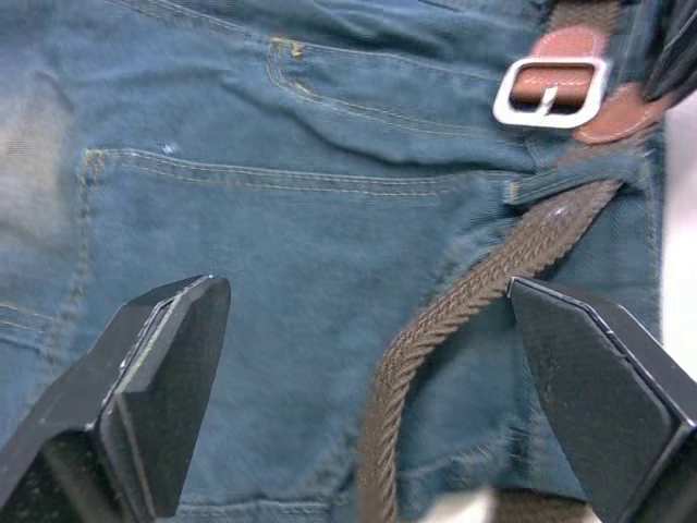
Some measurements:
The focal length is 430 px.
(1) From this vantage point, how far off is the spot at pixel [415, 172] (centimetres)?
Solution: 19.2 cm
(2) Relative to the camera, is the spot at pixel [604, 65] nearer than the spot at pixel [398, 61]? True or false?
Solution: true
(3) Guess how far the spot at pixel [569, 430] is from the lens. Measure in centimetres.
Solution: 8.0 cm
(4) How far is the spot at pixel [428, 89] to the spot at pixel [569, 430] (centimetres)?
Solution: 17.2 cm
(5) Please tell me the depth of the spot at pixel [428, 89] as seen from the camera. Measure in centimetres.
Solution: 20.8 cm
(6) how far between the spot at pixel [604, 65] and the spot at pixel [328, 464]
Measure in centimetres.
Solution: 19.6 cm
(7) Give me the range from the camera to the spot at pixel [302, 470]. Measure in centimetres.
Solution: 15.5 cm
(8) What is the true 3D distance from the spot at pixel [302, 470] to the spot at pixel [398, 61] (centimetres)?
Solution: 19.0 cm
